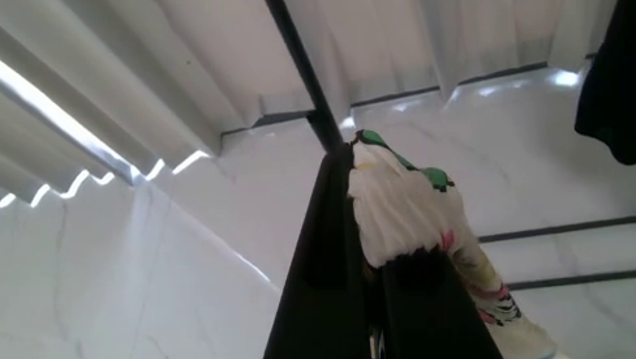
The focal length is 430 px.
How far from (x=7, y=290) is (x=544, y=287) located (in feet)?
6.388

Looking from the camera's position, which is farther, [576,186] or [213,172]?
[213,172]

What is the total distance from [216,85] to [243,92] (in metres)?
0.104

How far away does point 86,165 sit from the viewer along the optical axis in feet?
5.992

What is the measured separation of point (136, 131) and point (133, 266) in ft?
1.686

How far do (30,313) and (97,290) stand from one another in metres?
0.297

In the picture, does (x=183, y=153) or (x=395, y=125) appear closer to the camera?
(x=395, y=125)

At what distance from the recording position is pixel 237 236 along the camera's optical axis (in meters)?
1.497

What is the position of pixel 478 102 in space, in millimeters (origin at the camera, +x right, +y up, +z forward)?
(561, 269, 1466)

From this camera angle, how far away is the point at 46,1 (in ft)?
3.799

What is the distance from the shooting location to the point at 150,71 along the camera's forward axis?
4.729 ft

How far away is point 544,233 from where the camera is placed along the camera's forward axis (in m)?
1.165

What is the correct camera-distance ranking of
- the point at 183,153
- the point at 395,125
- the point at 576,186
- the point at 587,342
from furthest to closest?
the point at 183,153 > the point at 395,125 > the point at 576,186 > the point at 587,342

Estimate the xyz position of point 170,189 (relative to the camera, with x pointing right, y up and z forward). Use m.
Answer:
(-0.599, -0.042, 1.720)

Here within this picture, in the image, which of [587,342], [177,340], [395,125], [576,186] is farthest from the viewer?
[395,125]

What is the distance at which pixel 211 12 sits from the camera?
4.320 ft

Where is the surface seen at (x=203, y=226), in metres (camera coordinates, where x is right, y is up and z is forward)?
(-0.419, -0.172, 1.566)

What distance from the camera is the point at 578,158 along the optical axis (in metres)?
1.243

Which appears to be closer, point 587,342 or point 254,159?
point 587,342

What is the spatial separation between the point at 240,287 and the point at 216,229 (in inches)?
10.24

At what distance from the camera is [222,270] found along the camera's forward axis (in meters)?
1.441

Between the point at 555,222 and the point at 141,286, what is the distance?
4.445ft

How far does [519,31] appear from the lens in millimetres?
1364
